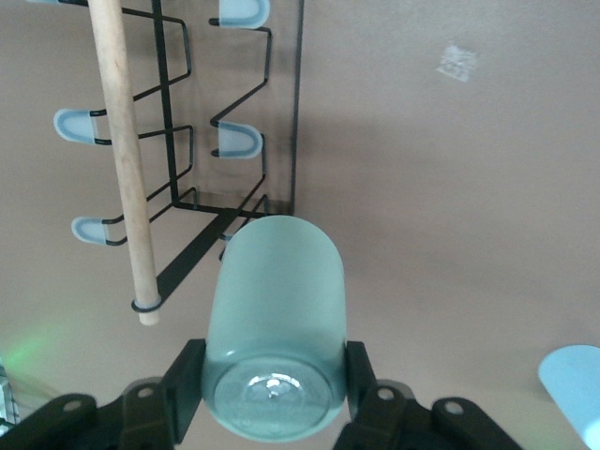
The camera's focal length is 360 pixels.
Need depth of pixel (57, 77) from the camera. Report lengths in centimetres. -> approx. 36.0 centimeters
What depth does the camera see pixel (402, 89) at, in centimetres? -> approx. 31.3 centimeters
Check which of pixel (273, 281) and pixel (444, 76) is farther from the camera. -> pixel (444, 76)
